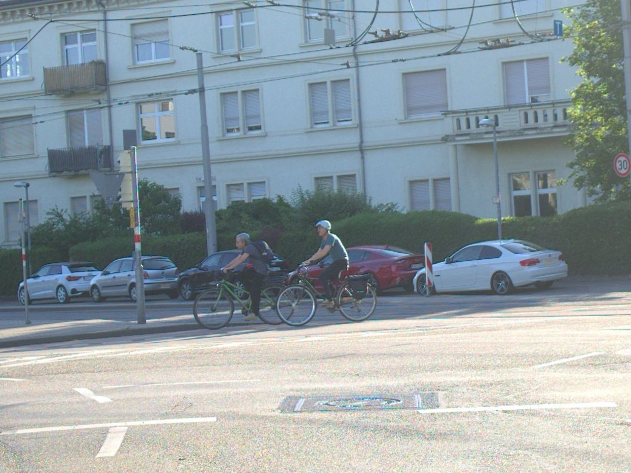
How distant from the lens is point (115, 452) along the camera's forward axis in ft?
38.6

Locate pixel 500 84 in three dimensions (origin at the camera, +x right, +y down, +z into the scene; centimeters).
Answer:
(730, -599, 6898)

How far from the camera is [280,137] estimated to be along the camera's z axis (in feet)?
243

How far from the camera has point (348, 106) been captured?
72.5 metres

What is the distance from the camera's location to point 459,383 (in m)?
15.6

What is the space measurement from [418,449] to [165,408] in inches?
142

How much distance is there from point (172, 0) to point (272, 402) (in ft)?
208

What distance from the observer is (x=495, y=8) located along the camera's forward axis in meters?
68.9

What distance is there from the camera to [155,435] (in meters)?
12.6

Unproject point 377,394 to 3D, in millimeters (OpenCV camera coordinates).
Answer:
(531, 1348, 14915)

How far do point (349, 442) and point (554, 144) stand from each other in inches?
2239

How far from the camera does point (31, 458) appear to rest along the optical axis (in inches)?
465

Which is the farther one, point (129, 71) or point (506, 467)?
point (129, 71)

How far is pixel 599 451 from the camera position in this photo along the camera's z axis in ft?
36.3

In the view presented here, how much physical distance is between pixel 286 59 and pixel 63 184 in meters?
13.1

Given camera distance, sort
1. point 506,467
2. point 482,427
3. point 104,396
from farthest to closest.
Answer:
1. point 104,396
2. point 482,427
3. point 506,467

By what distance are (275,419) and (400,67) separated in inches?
2311

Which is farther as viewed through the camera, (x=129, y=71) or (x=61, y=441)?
(x=129, y=71)

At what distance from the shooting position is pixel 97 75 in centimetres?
7782

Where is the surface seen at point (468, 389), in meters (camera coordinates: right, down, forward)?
(1.32, 1.31, 15.02)

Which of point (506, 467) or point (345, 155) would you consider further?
point (345, 155)

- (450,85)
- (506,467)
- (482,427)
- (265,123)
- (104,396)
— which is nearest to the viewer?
(506,467)

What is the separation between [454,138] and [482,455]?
195 ft
